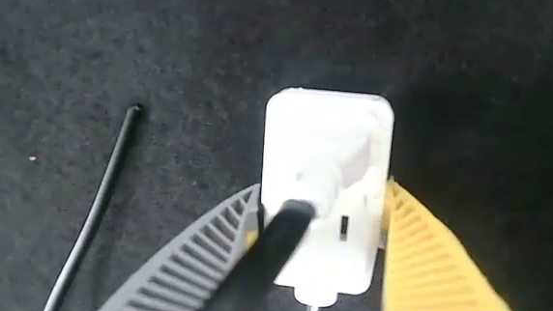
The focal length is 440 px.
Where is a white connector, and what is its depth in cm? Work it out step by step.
Location: (327, 139)
Edges: (314, 306), (331, 92)
Apparent span = sqrt((331 - 314)^2 + (306 - 92)^2) = 215 px
Physical span ≈ 5.7 cm
Distance from the camera = focal length * physical span / apparent span = 440 * 5.7 / 215 = 11.7 cm
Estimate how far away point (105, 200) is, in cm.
14.6
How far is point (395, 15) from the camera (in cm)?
12.1
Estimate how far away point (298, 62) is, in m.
0.128
